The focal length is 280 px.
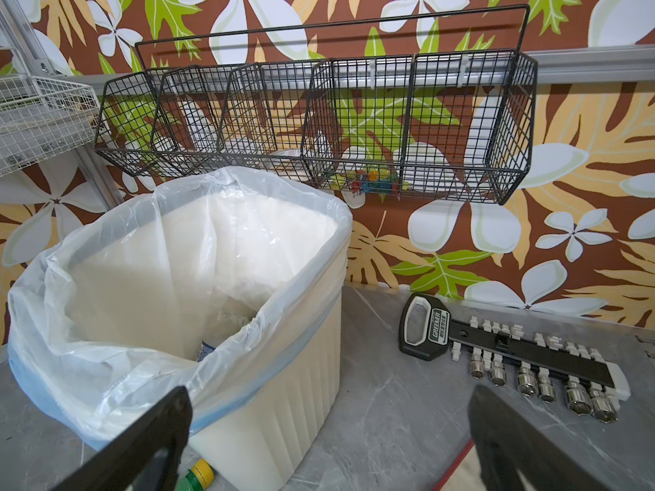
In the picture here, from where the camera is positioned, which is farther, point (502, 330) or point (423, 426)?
point (502, 330)

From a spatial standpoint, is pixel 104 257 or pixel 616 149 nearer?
pixel 104 257

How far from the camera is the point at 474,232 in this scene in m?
0.492

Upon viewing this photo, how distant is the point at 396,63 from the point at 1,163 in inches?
22.89

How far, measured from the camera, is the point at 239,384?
0.179 meters

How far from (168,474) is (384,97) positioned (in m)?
0.445

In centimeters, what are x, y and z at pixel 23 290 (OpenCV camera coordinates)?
(-23.2, 3.2, 20.9)

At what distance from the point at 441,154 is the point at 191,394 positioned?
43.6 cm

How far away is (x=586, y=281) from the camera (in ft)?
1.584

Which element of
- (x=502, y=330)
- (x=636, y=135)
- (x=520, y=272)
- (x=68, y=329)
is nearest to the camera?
(x=68, y=329)

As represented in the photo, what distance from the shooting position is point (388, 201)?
509 millimetres

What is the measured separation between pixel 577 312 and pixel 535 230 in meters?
0.200

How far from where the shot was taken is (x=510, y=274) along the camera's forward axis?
20.40 inches

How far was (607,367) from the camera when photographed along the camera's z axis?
0.417 m

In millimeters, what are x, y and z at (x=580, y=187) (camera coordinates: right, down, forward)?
(372, -80, 405)

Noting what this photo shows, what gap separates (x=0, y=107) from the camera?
490mm

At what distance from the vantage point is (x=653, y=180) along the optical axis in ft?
1.232
